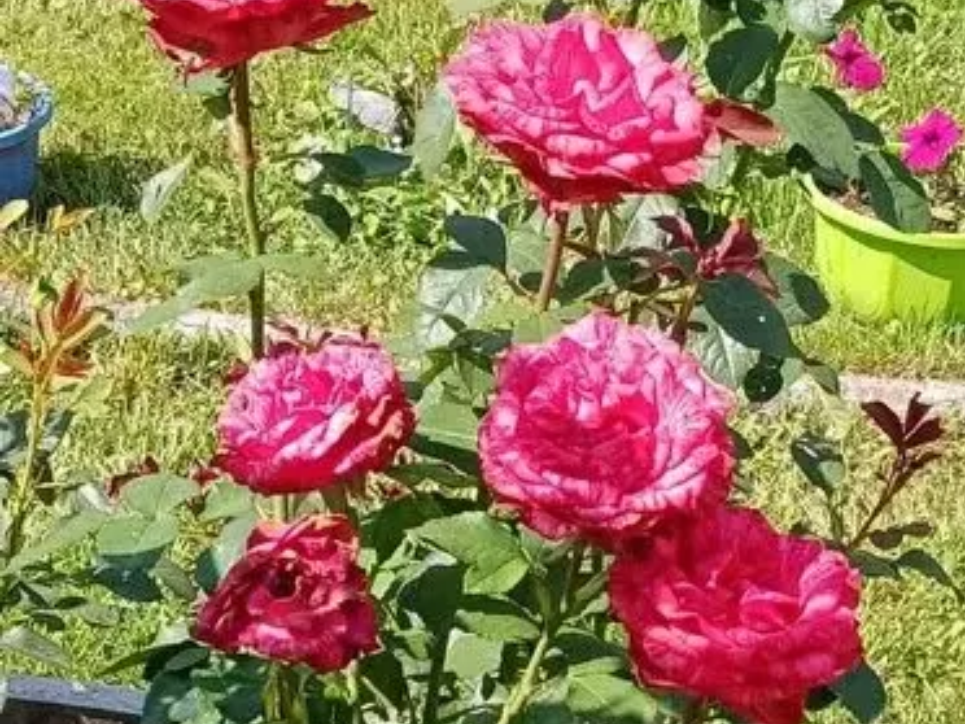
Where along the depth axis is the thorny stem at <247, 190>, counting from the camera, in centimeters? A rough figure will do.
141 centimeters or so.
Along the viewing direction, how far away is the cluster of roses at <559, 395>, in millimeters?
About 1225 millimeters.
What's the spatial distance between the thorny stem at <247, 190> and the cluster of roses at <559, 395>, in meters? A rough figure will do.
0.25 meters
